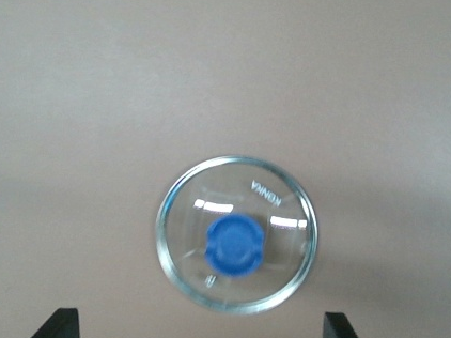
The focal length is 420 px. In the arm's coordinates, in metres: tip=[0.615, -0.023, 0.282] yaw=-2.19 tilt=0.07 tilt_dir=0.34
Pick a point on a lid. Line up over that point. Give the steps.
Lid: at (236, 250)
Where the gripper would land: (232, 231)
Error right in the picture ~ 0.005 m
Error up in the picture ~ -0.019 m
Picture right, in the arm's axes = (cos(yaw), sin(yaw)) = (cos(-2.19), sin(-2.19)) = (-0.580, -0.814)
Picture up, in the arm's axes = (-sin(yaw), cos(yaw)) = (0.814, -0.580)
Move = error right * picture right + error up * picture up = 0.005 * (-0.580, -0.814) + (-0.019) * (0.814, -0.580) = (-0.018, 0.007) m
Target = tip + move = (0.615, -0.023) + (-0.018, 0.007) = (0.597, -0.016) m
Distance to move = sqrt((-0.018)**2 + 0.007**2) = 0.019 m
Lined up before moving (within 0.02 m)? 0.019 < 0.02, so yes
